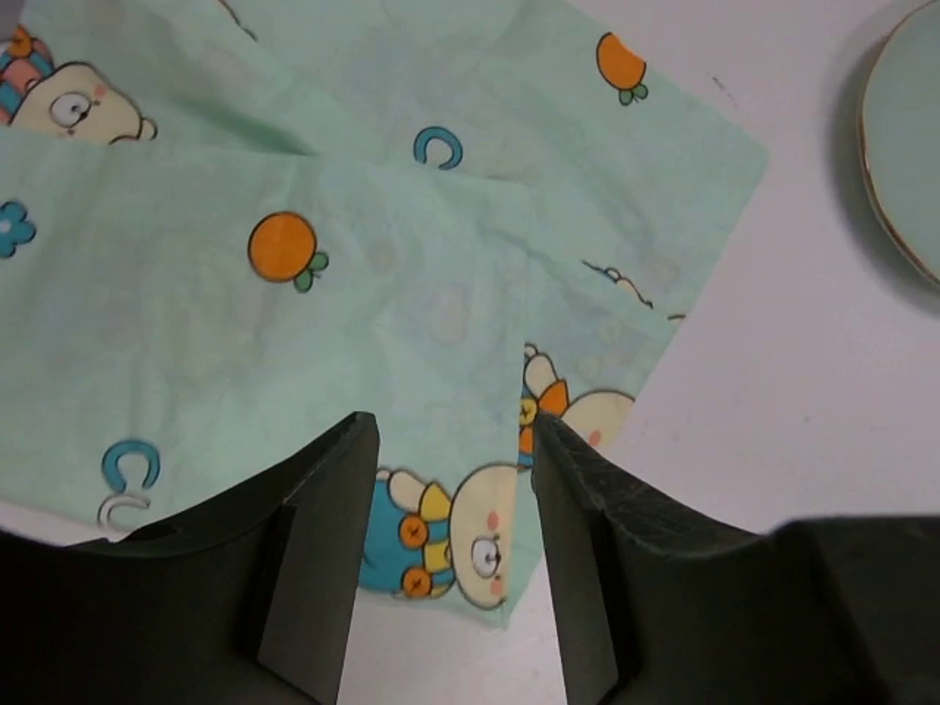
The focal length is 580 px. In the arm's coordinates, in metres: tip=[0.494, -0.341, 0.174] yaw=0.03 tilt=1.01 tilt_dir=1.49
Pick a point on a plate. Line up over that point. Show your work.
Plate: at (908, 147)
Where the gripper would land: (413, 423)
Gap right in the picture ~ 0.304 m
Gap up in the picture ~ 0.170 m
Picture right, in the arm's axes = (cos(yaw), sin(yaw)) = (cos(0.03), sin(0.03)) = (1.000, 0.030)
Picture up, in the arm's axes = (-sin(yaw), cos(yaw)) = (-0.030, 1.000)
Move = gap right * picture right + gap up * picture up = 0.304 * (1.000, 0.030) + 0.170 * (-0.030, 1.000) = (0.299, 0.179) m
Goal = tip + move = (0.494, -0.341) + (0.299, 0.179) = (0.793, -0.162) m
Distance to move = sqrt(0.299**2 + 0.179**2) = 0.348 m
Already lined up (within 0.02 m)? 0.348 >= 0.02, so no
